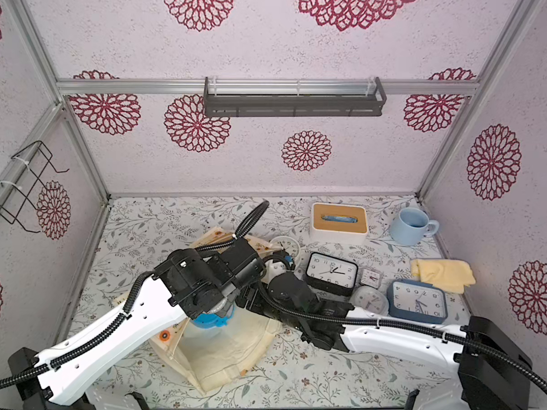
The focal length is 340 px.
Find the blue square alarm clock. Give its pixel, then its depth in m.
(425, 303), 0.931 m
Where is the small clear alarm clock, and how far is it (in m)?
(370, 277), 0.991 m
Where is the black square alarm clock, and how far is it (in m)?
(333, 274), 0.997 m
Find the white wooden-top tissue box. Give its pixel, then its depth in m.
(331, 224), 1.102 m
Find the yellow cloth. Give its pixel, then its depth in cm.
(451, 275), 99.4 cm
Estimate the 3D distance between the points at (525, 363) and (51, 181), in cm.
111.4
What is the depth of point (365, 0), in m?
0.798
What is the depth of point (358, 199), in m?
1.227
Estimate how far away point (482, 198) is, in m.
0.981
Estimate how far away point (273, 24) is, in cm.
83.8
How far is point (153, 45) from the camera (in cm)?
87.1
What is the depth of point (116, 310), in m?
0.431
